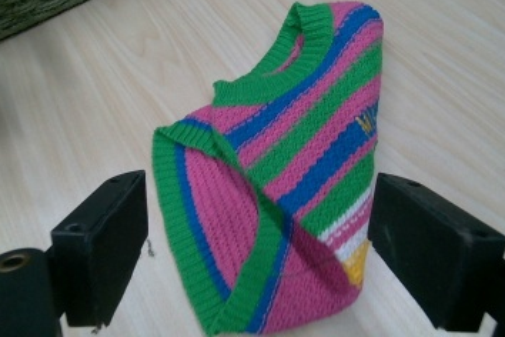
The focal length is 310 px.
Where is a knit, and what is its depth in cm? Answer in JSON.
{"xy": [263, 160], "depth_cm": 19.9}
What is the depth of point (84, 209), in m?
0.072
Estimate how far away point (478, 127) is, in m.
0.210
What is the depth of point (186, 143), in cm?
22.4
